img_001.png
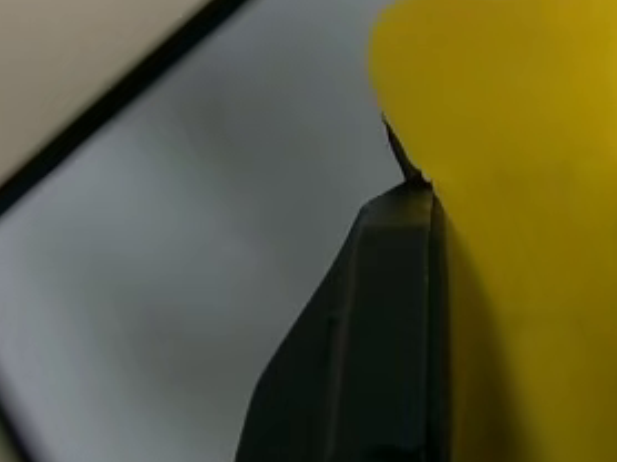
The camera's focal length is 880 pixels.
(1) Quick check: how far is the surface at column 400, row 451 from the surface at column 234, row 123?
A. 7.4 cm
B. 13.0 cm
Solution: A
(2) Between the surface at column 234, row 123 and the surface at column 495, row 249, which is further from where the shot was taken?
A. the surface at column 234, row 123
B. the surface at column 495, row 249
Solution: A
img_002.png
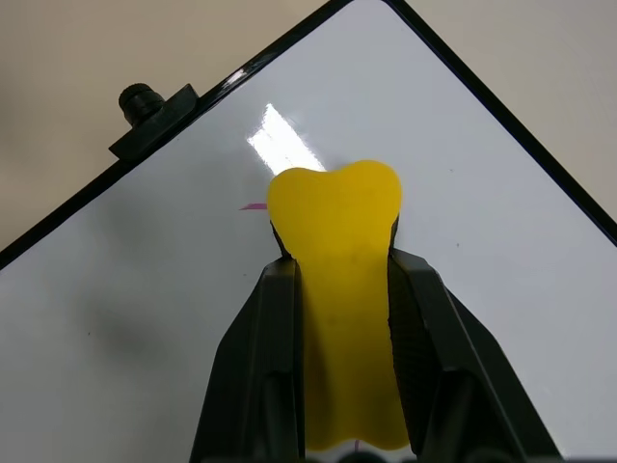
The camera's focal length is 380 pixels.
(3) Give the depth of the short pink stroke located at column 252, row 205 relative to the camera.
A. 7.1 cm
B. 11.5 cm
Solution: B
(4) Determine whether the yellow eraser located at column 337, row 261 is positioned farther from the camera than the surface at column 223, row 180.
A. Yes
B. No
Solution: B
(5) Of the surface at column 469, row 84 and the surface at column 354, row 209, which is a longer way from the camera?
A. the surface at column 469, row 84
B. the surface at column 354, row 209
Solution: A
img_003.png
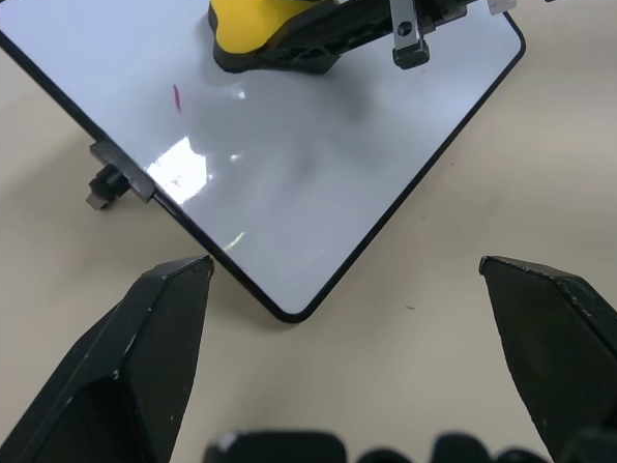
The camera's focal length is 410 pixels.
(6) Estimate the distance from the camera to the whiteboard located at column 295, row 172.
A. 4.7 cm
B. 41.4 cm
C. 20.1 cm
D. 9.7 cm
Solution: C
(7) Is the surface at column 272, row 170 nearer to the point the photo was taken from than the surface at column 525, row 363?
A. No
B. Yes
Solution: A
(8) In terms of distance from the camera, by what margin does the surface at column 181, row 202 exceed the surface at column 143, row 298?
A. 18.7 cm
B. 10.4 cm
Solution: B
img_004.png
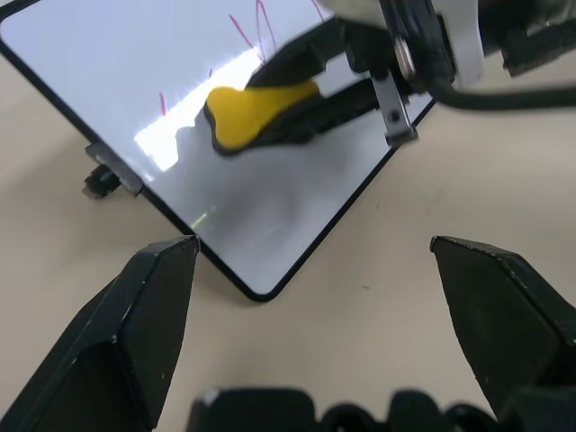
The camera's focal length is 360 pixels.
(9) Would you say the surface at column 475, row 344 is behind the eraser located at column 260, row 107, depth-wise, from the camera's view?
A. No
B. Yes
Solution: A
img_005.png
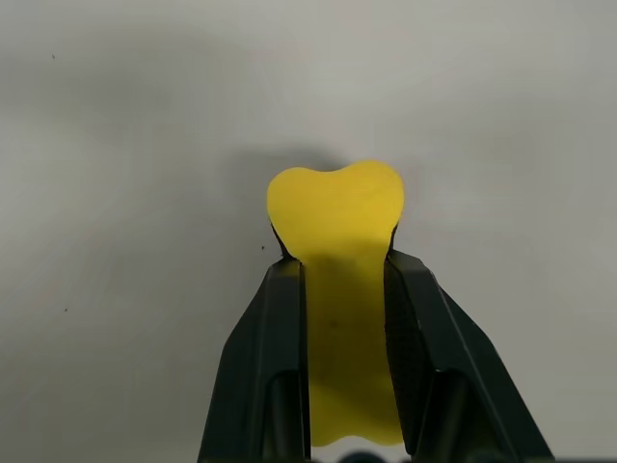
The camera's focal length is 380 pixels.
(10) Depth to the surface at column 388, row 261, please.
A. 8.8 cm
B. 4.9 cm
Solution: A
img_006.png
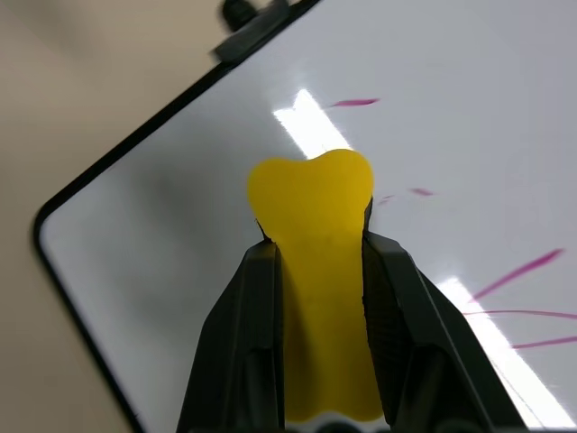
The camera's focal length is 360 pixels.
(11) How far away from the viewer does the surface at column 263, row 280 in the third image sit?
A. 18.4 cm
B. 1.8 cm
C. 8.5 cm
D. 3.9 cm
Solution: A
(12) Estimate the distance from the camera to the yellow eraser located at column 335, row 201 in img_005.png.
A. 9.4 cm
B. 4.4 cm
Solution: A
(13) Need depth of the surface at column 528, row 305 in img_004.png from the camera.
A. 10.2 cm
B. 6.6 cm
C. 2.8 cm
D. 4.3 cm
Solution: B
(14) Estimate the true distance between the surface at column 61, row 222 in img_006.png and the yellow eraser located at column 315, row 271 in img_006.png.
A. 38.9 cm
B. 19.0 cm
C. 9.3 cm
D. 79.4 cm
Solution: C
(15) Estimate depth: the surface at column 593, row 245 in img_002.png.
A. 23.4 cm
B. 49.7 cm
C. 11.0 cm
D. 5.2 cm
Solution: C
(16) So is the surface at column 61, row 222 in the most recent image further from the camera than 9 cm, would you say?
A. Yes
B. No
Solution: A
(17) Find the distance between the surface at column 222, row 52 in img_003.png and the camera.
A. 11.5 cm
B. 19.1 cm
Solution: B
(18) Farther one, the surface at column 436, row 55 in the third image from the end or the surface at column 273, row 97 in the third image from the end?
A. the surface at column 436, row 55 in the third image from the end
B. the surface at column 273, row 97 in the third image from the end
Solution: B
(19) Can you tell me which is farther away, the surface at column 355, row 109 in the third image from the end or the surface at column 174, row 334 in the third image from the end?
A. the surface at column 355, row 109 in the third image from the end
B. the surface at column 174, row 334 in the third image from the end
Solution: A
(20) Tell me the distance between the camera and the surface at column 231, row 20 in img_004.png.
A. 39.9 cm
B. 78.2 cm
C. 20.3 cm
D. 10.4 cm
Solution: C
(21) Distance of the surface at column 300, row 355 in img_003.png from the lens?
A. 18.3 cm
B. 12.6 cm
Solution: A
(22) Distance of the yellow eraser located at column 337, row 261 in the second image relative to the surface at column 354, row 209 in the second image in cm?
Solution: 1.4 cm.
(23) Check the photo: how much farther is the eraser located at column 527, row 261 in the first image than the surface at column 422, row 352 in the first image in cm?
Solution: 2.2 cm.
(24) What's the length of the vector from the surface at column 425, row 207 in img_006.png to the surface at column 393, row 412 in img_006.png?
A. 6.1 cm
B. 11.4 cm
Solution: A
